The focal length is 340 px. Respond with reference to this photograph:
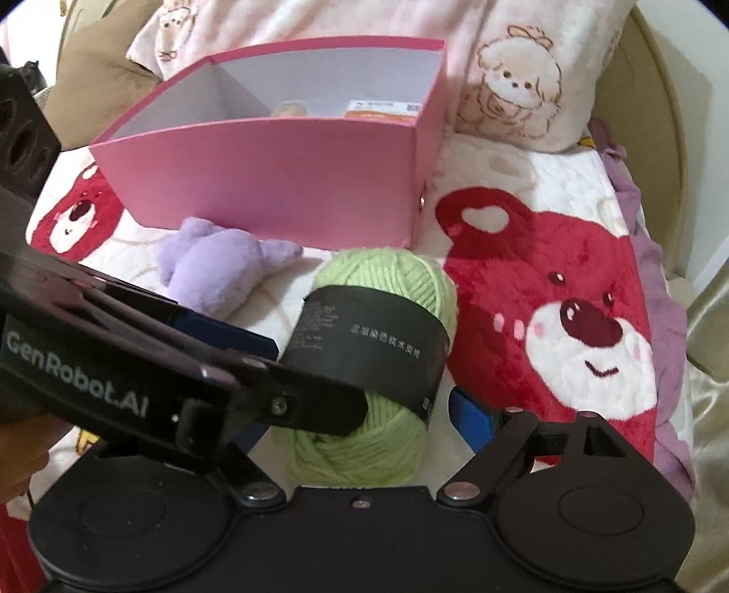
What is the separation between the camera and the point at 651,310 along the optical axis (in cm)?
18.7

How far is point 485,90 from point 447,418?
0.317m

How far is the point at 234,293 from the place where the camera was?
7.98 inches

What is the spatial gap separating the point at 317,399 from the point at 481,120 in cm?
34.1

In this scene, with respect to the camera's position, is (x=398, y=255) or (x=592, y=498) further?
(x=398, y=255)

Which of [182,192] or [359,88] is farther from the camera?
[359,88]

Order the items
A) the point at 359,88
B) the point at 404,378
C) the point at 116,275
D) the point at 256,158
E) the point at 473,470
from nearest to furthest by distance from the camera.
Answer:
the point at 473,470 → the point at 404,378 → the point at 256,158 → the point at 116,275 → the point at 359,88

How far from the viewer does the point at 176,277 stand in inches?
8.13

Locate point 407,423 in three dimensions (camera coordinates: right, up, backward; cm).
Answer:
(1.8, -4.1, -12.4)

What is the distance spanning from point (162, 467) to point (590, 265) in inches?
10.78

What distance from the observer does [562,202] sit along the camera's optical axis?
249 millimetres

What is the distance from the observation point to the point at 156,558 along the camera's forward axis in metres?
0.033

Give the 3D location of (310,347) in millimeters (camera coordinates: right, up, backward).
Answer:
(-18, -12, -126)

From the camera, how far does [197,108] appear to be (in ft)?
1.035

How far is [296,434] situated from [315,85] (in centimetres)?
35.9

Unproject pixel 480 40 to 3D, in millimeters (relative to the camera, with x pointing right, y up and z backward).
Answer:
(125, 285, -247)

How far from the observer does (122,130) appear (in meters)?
0.229

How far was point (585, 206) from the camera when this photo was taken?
245 mm

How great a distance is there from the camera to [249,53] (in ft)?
0.936

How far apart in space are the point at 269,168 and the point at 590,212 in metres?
0.266

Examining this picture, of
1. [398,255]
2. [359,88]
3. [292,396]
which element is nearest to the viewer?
[292,396]

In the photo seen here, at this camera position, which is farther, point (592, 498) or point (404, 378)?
point (404, 378)

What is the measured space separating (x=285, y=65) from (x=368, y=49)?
98 millimetres
